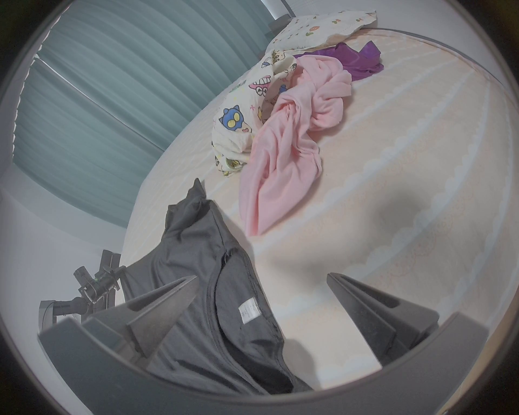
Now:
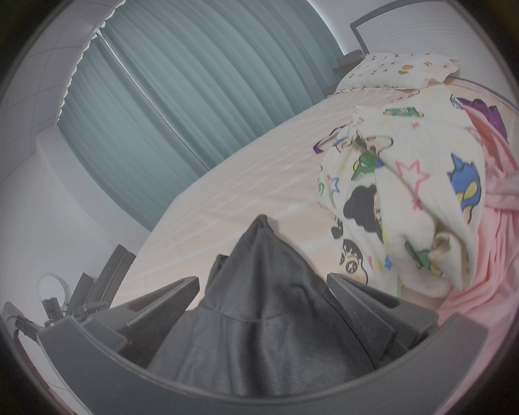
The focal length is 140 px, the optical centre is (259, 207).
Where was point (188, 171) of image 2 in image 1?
[146, 156]
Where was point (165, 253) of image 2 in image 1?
[145, 217]
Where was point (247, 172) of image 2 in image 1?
[190, 141]
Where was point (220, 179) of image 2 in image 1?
[174, 153]
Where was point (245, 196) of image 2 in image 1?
[188, 157]
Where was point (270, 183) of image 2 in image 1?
[202, 144]
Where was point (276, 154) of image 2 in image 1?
[208, 124]
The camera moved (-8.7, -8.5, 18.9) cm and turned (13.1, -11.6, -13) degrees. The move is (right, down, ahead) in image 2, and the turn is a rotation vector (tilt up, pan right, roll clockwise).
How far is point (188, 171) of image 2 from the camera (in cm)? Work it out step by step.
Match in image 1: (146, 156)
Lens distortion: too large to triangulate
Estimated depth ≈ 139.4 cm
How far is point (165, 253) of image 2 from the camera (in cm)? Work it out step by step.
Match in image 1: (145, 217)
Lens distortion: too large to triangulate
Estimated depth ≈ 40.0 cm
